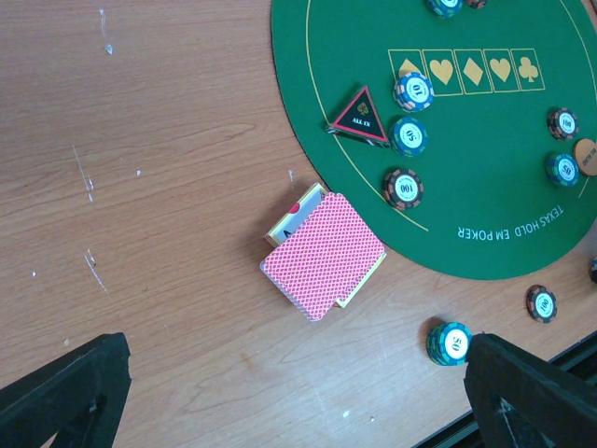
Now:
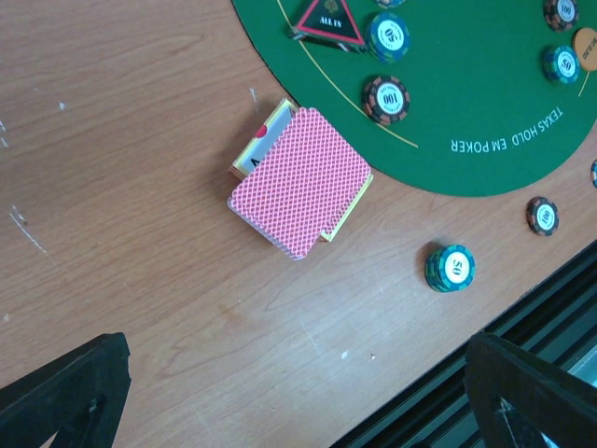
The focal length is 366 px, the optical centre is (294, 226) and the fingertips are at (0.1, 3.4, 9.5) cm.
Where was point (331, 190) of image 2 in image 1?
[348, 264]
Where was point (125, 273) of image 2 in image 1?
[166, 315]
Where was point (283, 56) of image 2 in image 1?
[319, 146]
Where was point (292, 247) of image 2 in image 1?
[310, 310]
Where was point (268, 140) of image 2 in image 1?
[299, 216]
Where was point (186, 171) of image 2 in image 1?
[228, 234]
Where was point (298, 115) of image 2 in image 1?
[326, 198]
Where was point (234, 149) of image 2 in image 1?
[270, 219]
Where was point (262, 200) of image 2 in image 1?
[289, 267]
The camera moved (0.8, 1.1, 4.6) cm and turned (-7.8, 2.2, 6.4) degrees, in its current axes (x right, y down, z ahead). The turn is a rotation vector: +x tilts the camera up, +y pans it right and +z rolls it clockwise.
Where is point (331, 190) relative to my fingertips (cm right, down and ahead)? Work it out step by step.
Same point in image 1: (348, 264)
Lens distortion: small
Corrected for the turn = (348, 264) rotated by (7.8, -2.2, -6.4) degrees = (335, 209)
Parallax in y = 209 - 190 = 19 px
Pixels from centre = 209 - 226 = -17 px
Depth = (focal length · move down - pixels from centre · move ahead) / parallax = (366 · 1.1 - (-17) · 4.6) / 19 = (402.6 - (-78.2)) / 19 = 480.8 / 19 = 25.3 cm
Right of the camera = (x - centre x) · depth / focal length = (331 - 294) · 25.3 / 366 = 2.6 cm
Down from the camera = (y - centre y) · depth / focal length = (190 - 226) · 25.3 / 366 = -2.5 cm
Offset = (right, down, depth) - fingertips = (2.6, -2.5, 25.3) - (0.1, 3.4, 9.5) = (2.5, -5.9, 15.8) cm
Between the fingers? no
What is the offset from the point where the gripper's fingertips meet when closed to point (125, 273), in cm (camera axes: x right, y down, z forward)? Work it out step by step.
Same point in image 1: (166, 315)
Lens distortion: small
Corrected for the turn = (166, 315) rotated by (7.8, -2.2, -6.4) degrees = (161, 279)
Parallax in x = 161 - 125 = 36 px
Pixels from centre = 161 - 294 = -133 px
Depth = (focal length · move right - pixels from centre · move ahead) / parallax = (366 · 0.8 - (-133) · 4.6) / 36 = (292.8 - (-611.8)) / 36 = 904.6 / 36 = 25.1 cm
Right of the camera = (x - centre x) · depth / focal length = (125 - 294) · 25.1 / 366 = -11.6 cm
Down from the camera = (y - centre y) · depth / focal length = (273 - 226) · 25.1 / 366 = 3.2 cm
Offset = (right, down, depth) - fingertips = (-11.6, 3.2, 25.1) - (0.1, 3.4, 9.5) = (-11.7, -0.2, 15.6) cm
Between the fingers? no
